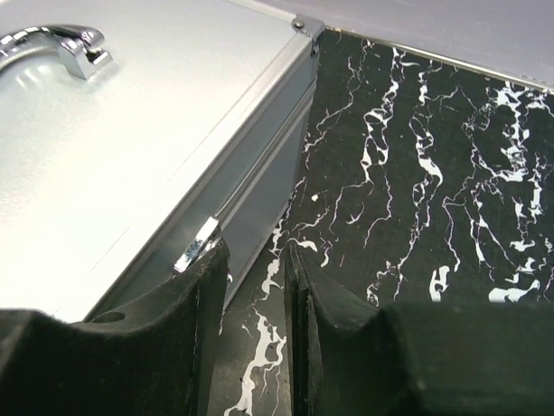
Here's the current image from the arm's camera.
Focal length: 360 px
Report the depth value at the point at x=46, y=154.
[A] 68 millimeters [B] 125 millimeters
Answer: B
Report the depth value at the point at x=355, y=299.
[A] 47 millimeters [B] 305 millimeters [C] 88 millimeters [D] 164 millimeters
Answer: C
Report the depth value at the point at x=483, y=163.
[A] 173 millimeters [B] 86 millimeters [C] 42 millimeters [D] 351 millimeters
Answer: D
